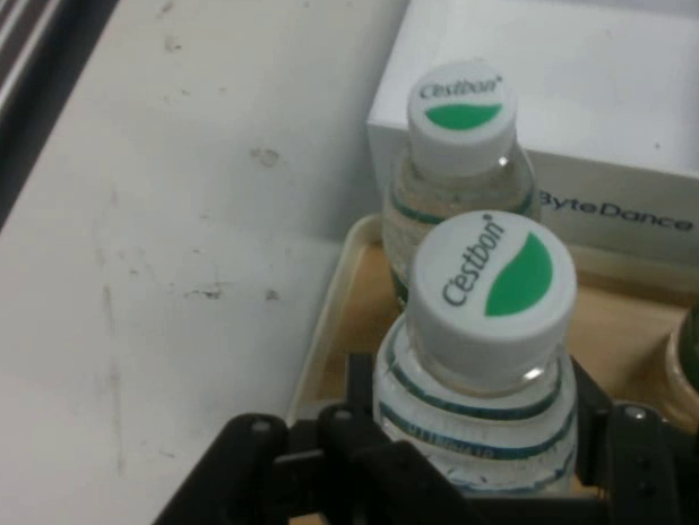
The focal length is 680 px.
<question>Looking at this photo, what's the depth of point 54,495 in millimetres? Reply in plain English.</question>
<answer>Around 357 mm.</answer>
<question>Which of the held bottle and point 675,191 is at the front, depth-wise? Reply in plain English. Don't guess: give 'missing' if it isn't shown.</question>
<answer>The closer one is the held bottle.</answer>
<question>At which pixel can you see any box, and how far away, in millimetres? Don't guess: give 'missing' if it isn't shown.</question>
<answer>572,129, 403 mm</answer>
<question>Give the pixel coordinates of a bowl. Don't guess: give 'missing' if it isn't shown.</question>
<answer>missing</answer>
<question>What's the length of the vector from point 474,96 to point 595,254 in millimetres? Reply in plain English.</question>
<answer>Close to 194 mm.</answer>
